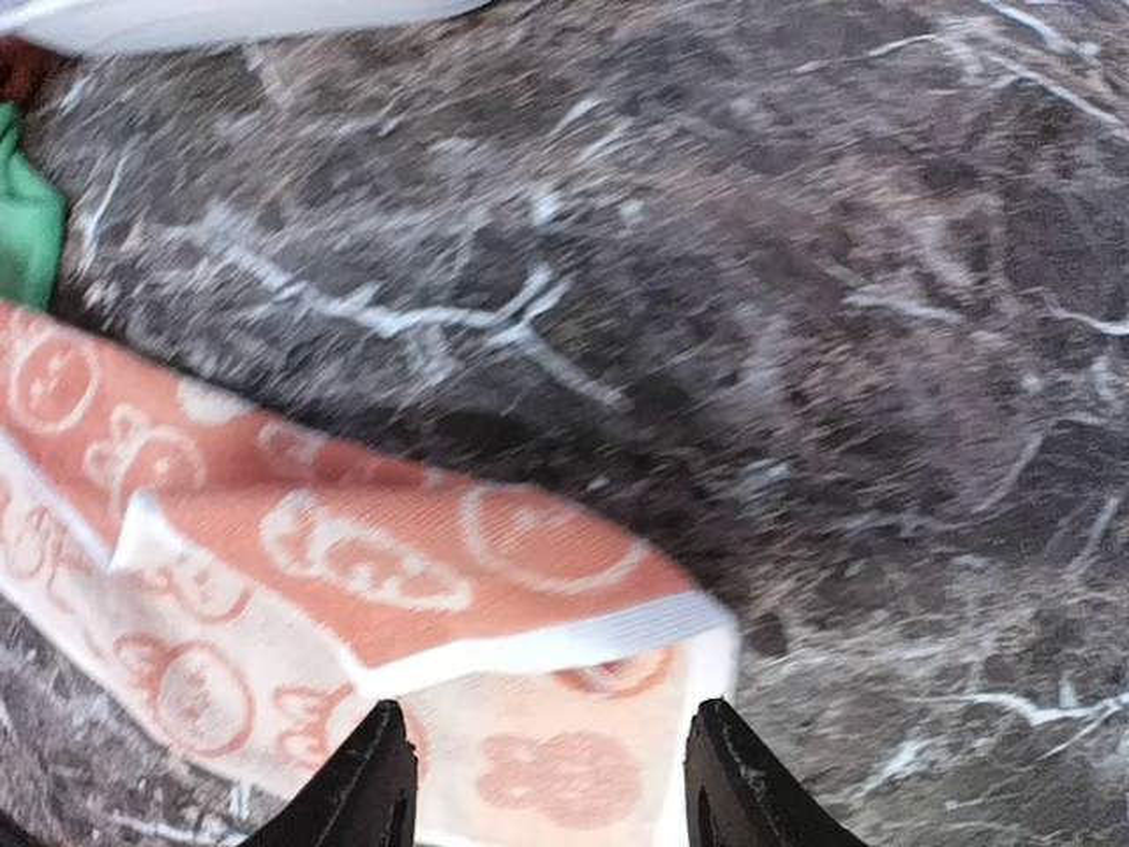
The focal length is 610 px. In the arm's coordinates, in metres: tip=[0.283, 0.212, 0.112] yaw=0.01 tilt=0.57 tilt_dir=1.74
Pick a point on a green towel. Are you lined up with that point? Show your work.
Green towel: at (32, 274)
Spot straight below the gripper: (575, 639)
Error right in the picture ≈ -0.282 m
Error up in the picture ≈ 0.148 m
Picture right, in the arm's axes = (cos(yaw), sin(yaw)) = (cos(0.01), sin(0.01)) = (1.000, 0.010)
Picture up, in the arm's axes = (-sin(yaw), cos(yaw)) = (-0.010, 1.000)
Move = error right × picture right + error up × picture up = -0.282 × (1.000, 0.010) + 0.148 × (-0.010, 1.000) = (-0.283, 0.145) m
Target = tip + move = (0.283, 0.212) + (-0.283, 0.145) = (0.000, 0.357) m
Distance to move = √((-0.283)² + 0.145²) = 0.318 m
Lined up (within 0.02 m)? 0.318 ≥ 0.02, so no
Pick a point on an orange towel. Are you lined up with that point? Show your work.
Orange towel: at (336, 586)
Spot straight below the gripper: (575, 639)
Error right in the picture ≈ -0.072 m
Error up in the picture ≈ 0.013 m
Picture right, in the arm's axes = (cos(yaw), sin(yaw)) = (cos(0.01), sin(0.01)) = (1.000, 0.010)
Picture up, in the arm's axes = (-sin(yaw), cos(yaw)) = (-0.010, 1.000)
Move = error right × picture right + error up × picture up = -0.072 × (1.000, 0.010) + 0.013 × (-0.010, 1.000) = (-0.072, 0.012) m
Target = tip + move = (0.283, 0.212) + (-0.072, 0.012) = (0.211, 0.224) m
Distance to move = √((-0.072)² + 0.012²) = 0.073 m
Lined up (within 0.02 m)? 0.073 ≥ 0.02, so no
